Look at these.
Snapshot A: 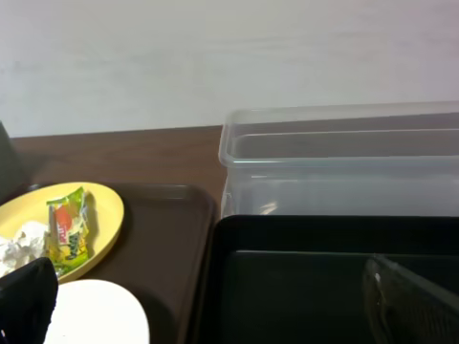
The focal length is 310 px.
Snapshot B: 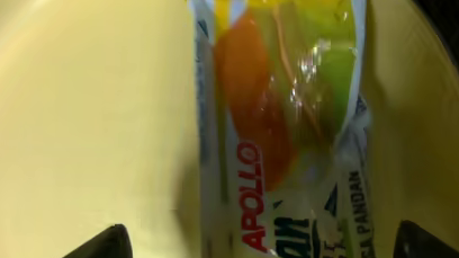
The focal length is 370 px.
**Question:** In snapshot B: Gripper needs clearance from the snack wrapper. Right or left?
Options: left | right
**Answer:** left

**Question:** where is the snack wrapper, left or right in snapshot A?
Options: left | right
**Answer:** left

